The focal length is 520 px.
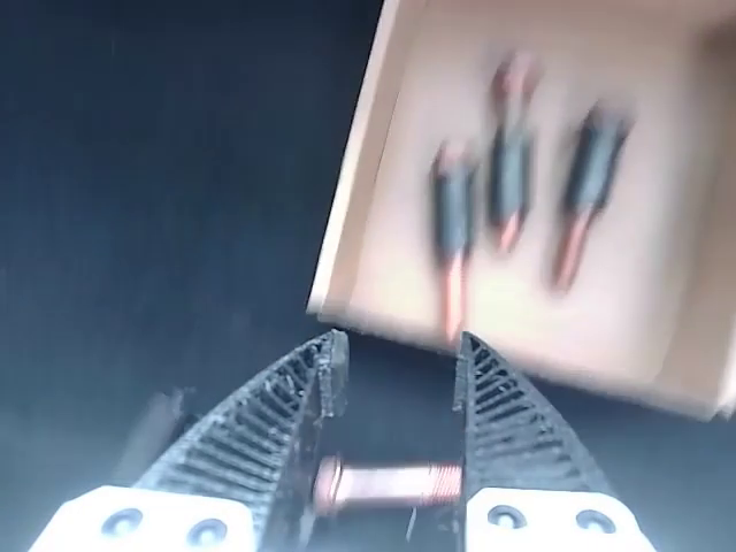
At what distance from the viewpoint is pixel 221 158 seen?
0.895 feet

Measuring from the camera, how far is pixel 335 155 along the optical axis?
0.263m

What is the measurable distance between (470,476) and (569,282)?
0.163 m

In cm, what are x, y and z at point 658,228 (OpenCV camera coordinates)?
(12.8, -1.8, 23.0)

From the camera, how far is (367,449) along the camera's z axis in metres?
0.238

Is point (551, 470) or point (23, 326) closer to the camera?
point (551, 470)

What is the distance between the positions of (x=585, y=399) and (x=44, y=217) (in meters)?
0.288

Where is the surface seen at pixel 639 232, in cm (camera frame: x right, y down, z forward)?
(12.1, -1.6, 23.1)

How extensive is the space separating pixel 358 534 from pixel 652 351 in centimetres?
15.0

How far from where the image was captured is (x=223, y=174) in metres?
0.271

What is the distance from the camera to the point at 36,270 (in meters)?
0.280

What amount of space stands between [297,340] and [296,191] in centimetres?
7.5

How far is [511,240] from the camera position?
0.235 m

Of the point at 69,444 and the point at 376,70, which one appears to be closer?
the point at 376,70

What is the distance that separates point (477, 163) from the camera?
24.3 centimetres

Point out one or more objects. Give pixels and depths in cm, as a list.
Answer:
- cardboard box (378,276): 23.8 cm
- bolt (378,484): 22.0 cm

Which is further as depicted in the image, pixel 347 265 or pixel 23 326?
pixel 23 326

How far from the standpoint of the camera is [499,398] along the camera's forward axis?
0.103 meters
